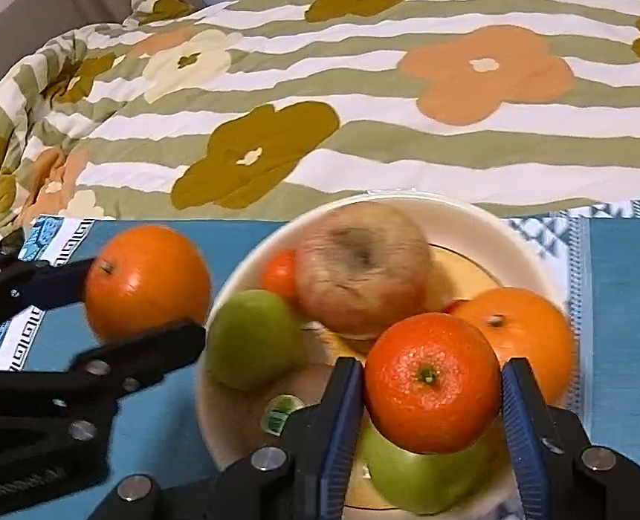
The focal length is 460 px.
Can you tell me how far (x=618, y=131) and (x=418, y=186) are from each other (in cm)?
29.0

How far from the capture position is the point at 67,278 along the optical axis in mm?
181

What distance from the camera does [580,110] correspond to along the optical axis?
550 mm

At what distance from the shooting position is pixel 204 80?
94.8 cm

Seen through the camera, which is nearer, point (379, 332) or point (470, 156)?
point (379, 332)

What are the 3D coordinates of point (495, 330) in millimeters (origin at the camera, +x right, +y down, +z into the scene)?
(66, 28, 164)

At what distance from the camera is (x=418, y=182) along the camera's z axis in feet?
1.91

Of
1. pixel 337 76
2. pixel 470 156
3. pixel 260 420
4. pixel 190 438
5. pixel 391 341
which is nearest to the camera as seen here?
pixel 391 341

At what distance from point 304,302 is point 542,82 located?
59.3 centimetres

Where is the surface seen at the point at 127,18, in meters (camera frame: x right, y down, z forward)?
(-0.845, -0.953, 1.560)

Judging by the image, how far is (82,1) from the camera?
4.667 ft

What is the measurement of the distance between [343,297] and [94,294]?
112mm

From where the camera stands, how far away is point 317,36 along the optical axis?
90.6 centimetres

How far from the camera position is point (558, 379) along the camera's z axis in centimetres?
15.3

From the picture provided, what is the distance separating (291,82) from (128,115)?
0.45 m

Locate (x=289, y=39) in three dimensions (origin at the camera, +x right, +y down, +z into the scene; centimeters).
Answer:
(-9.0, -49.2, 94.4)

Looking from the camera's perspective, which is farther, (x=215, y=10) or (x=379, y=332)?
(x=215, y=10)

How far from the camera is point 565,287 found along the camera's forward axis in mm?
232

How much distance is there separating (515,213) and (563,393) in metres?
0.38

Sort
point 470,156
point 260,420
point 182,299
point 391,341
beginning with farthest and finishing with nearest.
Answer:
point 470,156 > point 260,420 > point 182,299 > point 391,341

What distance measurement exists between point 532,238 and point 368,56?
63.3 cm

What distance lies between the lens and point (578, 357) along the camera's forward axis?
20.8 cm

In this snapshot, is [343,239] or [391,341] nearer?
[391,341]
